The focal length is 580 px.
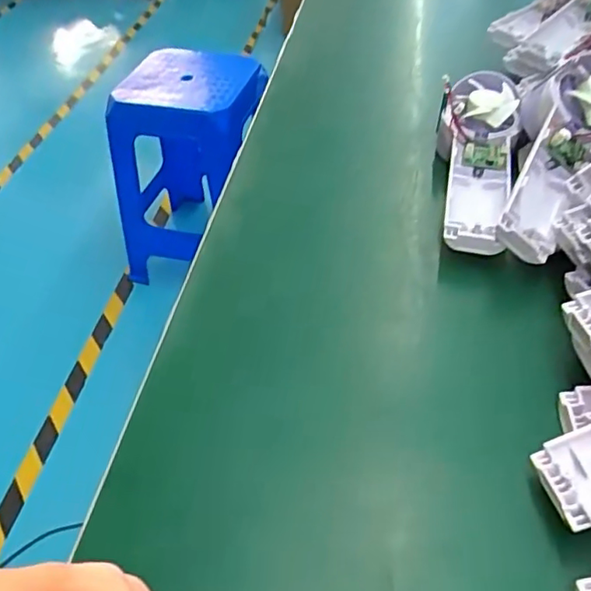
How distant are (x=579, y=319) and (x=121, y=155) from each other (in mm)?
1119

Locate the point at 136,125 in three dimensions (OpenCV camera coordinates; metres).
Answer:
(-0.317, -0.338, 1.155)

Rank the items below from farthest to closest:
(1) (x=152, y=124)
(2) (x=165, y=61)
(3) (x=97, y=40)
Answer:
(3) (x=97, y=40) > (2) (x=165, y=61) > (1) (x=152, y=124)

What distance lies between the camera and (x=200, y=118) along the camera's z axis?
3.765 ft

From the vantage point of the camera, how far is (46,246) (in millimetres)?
1595

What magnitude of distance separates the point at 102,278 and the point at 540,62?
1238 mm

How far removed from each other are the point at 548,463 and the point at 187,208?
1480mm

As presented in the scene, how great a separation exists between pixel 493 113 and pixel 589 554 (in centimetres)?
32.1

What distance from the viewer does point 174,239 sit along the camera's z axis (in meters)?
1.36

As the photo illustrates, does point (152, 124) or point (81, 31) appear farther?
point (81, 31)

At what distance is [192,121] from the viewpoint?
1.16 meters

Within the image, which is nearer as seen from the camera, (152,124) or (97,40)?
(152,124)

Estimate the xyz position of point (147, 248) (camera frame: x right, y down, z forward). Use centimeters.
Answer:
(-35.9, -11.4, 140.5)

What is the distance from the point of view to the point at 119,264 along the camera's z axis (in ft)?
4.81

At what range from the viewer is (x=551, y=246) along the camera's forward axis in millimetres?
370

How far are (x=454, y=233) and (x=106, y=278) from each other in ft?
4.16

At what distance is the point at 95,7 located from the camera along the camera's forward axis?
254.0cm

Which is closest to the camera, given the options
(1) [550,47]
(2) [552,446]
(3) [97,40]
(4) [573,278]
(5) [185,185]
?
(2) [552,446]

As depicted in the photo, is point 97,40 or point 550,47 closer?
point 550,47

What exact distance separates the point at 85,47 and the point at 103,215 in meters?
1.43

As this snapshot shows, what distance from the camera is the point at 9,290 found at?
1651 mm

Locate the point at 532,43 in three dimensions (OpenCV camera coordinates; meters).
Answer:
(0.211, -0.224, 0.516)

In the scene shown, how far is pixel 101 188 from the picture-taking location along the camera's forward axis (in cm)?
148.7
